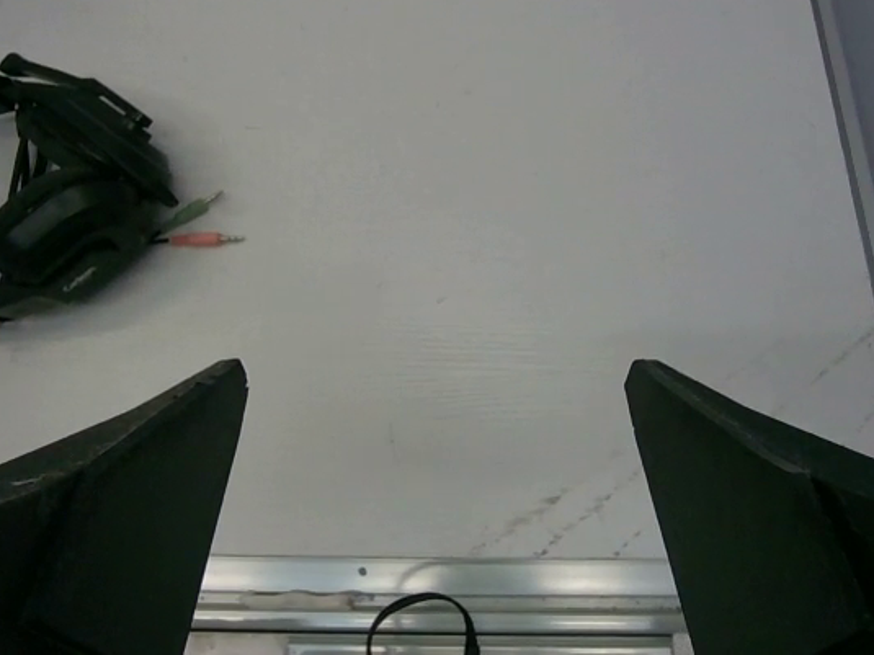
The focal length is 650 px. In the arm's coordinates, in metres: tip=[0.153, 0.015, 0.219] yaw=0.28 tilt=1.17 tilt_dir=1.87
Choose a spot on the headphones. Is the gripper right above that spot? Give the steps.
Headphones: pixel (75, 222)
Where the gripper would land: (458, 439)
Gap right in the image ≈ -0.205 m
Gap up in the image ≈ 0.113 m
Image right, in the arm's axes = (cos(yaw), sin(yaw)) = (cos(0.28), sin(0.28)) = (0.961, 0.276)
Image up, in the arm's axes = (-sin(yaw), cos(yaw)) = (-0.276, 0.961)
Move = gap right × image right + gap up × image up = -0.205 × (0.961, 0.276) + 0.113 × (-0.276, 0.961) = (-0.228, 0.052) m
Goal = tip + move = (0.153, 0.015) + (-0.228, 0.052) = (-0.075, 0.067) m
Distance to move = √((-0.228)² + 0.052²) = 0.234 m
Lined up (within 0.02 m)? 0.234 ≥ 0.02, so no
